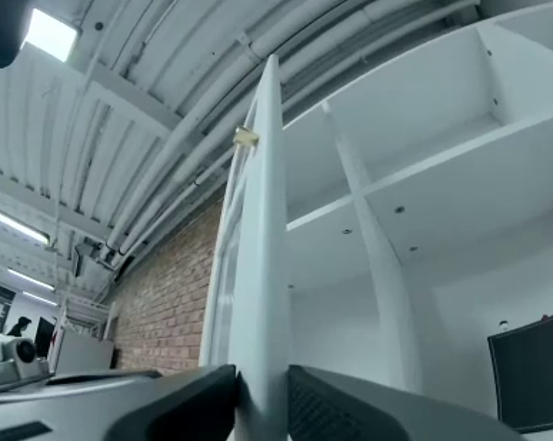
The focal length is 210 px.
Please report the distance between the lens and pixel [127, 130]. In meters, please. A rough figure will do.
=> Somewhere near 1.49 meters.
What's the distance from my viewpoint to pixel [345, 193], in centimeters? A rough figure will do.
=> 61 centimeters.
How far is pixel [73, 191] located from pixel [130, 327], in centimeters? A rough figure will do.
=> Just about 164 centimeters.
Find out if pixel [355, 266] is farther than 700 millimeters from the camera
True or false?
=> false
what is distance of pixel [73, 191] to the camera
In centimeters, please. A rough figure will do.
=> About 187 centimeters from the camera.
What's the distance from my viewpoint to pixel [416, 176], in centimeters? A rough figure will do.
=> Around 24 centimeters.
